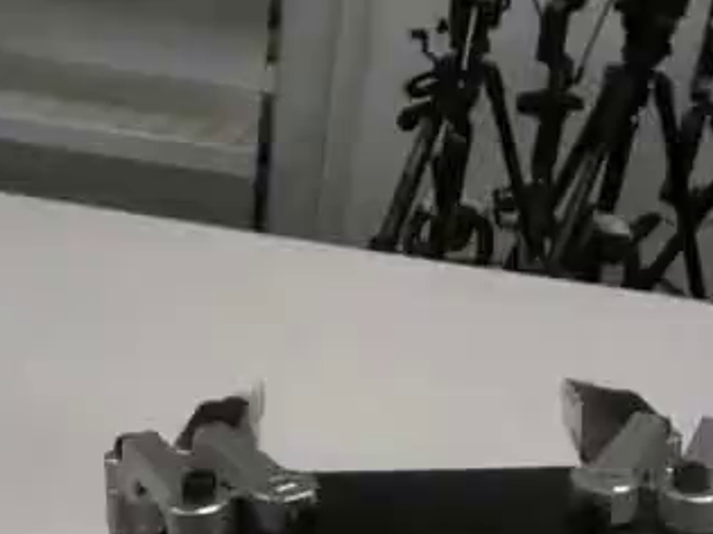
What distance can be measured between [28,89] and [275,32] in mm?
562

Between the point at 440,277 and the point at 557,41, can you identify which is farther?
the point at 557,41

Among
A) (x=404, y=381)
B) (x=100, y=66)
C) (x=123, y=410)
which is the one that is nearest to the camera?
(x=123, y=410)

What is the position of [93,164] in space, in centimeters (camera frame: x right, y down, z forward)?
(-50.6, -20.0, 148.1)

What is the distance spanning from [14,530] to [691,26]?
1.490 metres

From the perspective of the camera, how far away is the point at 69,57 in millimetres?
1434

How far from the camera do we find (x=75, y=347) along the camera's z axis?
44.4 centimetres

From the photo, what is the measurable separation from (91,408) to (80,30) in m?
1.204

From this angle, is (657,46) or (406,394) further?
(657,46)

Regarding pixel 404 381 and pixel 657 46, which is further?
pixel 657 46

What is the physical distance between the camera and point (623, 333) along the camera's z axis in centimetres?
53.8

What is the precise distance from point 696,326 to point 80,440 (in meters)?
0.439

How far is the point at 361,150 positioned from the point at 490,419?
1199 millimetres

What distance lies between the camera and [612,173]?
118.5 cm

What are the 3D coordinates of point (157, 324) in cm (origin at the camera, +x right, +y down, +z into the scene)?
(-12.3, 3.6, 47.6)

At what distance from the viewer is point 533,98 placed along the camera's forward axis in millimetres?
1077

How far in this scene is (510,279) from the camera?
60.4 centimetres

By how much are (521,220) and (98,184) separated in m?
0.835

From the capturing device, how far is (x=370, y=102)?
5.020ft

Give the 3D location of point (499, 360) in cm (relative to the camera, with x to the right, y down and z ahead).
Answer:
(9.3, 6.1, 48.3)

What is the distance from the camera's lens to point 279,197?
1.054 metres

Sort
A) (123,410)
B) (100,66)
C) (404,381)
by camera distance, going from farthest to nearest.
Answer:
1. (100,66)
2. (404,381)
3. (123,410)

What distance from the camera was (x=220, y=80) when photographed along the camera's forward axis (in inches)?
55.64
